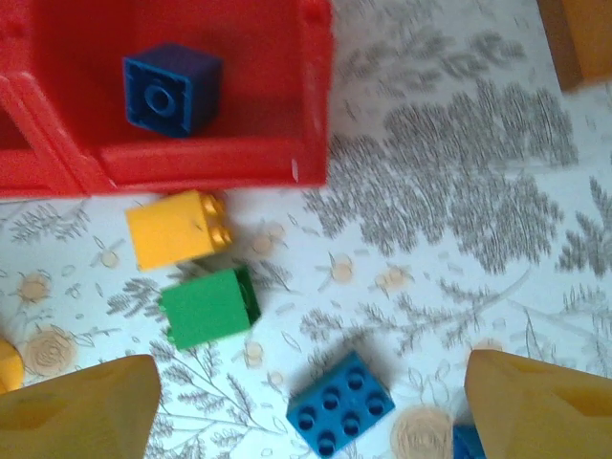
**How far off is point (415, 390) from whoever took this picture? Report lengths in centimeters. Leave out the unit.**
20.7

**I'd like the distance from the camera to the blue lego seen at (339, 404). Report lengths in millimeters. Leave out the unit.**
189

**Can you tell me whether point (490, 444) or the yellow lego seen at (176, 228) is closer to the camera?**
point (490, 444)

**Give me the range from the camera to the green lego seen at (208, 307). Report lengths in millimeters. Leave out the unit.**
181

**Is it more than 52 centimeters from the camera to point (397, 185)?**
no

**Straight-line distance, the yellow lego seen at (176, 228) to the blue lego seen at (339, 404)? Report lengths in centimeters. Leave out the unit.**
12.1

